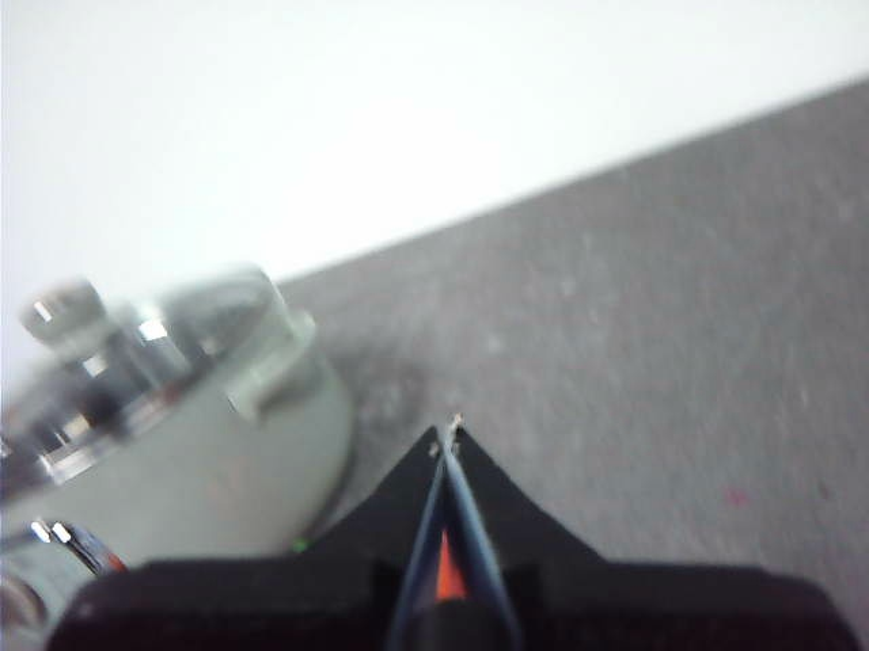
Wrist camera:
What lateral offset separates the pot near [205, 449] from the gripper's fingertips? Report lengths in inches. Digits only. Count right as positive.
-5.1

Measured only along the gripper's pointing direction, how far away from the fingertips is the pot near [205, 449]? Report lengths in inches. Digits only.
6.7

I'd like to know the vertical offset, gripper frame, from my fingers' line to the pot near [205, 449]. Report lengths in inches. Digits only. Use signs: + is down.
4.4

